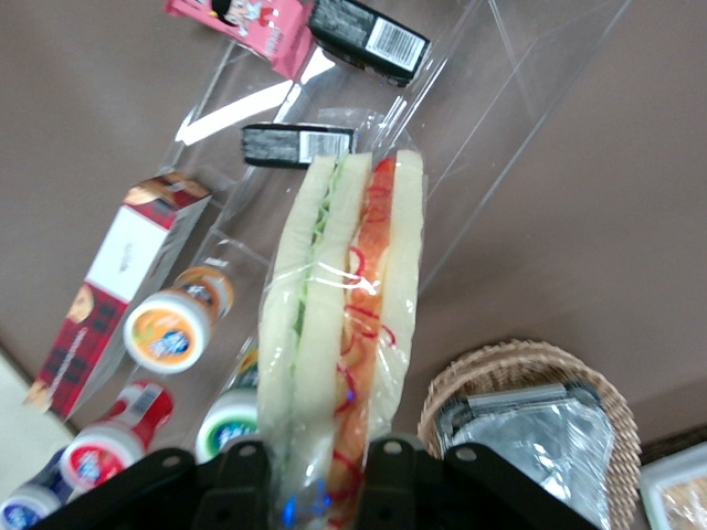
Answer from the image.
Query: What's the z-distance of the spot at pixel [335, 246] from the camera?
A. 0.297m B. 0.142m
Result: B
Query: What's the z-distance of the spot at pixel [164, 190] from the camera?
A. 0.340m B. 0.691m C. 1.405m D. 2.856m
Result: A
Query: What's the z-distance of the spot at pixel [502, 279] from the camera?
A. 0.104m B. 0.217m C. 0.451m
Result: C
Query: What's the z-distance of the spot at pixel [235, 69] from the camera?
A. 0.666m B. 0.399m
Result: B
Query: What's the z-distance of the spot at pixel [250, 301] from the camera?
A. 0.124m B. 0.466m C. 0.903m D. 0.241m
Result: B
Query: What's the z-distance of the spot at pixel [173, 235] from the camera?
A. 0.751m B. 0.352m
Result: B
